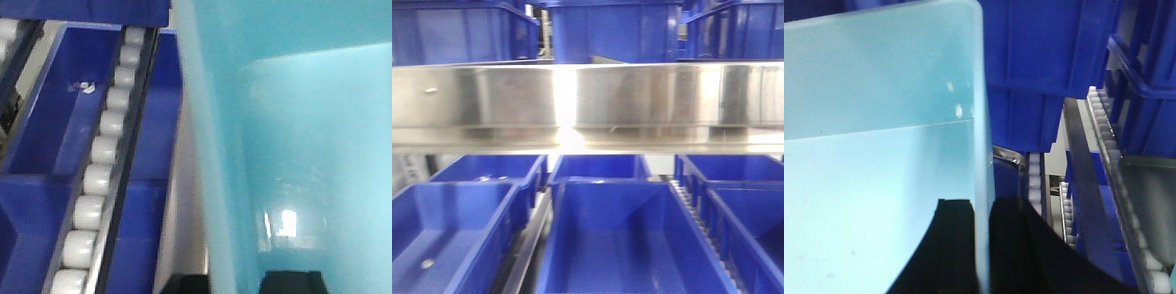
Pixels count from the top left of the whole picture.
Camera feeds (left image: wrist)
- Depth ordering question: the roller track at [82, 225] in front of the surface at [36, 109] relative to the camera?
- Yep.
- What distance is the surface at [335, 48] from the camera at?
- Roughly 204 mm.
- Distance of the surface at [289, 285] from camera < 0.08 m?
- Nope.
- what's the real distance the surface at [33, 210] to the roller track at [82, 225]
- Looks like 581 mm.
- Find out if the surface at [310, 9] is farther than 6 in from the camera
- Yep.
